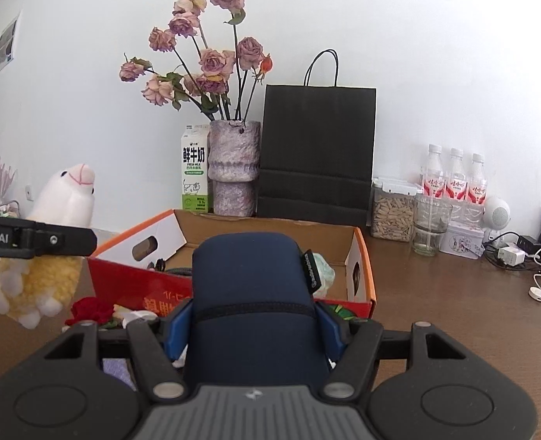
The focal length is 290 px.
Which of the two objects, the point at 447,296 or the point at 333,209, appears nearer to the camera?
the point at 447,296

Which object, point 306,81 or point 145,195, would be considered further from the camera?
point 145,195

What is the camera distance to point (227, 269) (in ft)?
0.430

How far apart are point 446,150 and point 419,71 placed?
0.673ft

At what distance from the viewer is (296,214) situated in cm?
65.8

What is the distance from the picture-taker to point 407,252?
0.548m

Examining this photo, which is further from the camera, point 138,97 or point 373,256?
point 138,97

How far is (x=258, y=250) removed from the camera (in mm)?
140

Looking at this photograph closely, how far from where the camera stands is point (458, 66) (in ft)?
1.782

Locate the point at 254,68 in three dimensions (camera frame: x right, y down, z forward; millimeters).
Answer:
(-31, -325, 562)

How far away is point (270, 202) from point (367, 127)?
10.90 inches

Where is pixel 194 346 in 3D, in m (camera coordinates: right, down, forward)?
(-0.031, 0.051, 0.108)

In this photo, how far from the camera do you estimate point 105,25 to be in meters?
0.799

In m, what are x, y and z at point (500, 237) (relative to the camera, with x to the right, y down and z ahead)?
(0.594, 0.033, 0.571)

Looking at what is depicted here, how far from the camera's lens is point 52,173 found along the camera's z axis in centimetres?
107.3

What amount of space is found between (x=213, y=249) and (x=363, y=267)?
242 mm

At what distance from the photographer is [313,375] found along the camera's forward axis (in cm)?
9.9

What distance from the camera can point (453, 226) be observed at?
21.02 inches

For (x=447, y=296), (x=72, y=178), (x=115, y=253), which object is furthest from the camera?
(x=447, y=296)

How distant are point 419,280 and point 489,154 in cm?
43.9

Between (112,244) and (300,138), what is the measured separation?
444mm

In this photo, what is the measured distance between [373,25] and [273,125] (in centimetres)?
38.6

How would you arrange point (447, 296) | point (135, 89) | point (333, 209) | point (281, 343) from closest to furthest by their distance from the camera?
point (281, 343) < point (447, 296) < point (333, 209) < point (135, 89)
